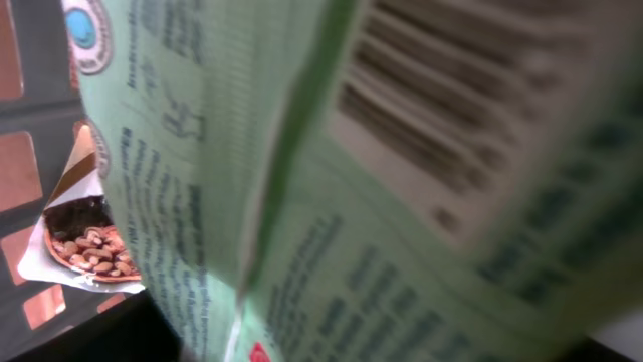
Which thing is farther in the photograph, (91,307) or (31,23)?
(91,307)

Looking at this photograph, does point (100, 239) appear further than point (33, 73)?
Yes

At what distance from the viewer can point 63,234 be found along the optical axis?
0.357 ft

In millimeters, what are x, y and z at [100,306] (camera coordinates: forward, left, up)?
(154, 106, -59)

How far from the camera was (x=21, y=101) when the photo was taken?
0.08 metres

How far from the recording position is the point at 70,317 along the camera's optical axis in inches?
5.61

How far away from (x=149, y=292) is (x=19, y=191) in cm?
6.2

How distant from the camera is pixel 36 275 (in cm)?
11.0

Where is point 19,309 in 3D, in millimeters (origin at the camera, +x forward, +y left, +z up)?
(119, 111, -47)

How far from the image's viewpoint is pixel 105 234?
11.5 cm

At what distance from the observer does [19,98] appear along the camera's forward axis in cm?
8.0

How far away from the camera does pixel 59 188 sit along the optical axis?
0.337 feet

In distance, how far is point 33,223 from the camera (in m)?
0.10

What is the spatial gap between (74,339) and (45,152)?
0.198 feet

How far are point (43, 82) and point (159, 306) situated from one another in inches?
2.57

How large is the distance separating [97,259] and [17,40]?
0.244 feet

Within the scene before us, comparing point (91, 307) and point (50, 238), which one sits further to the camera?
point (91, 307)
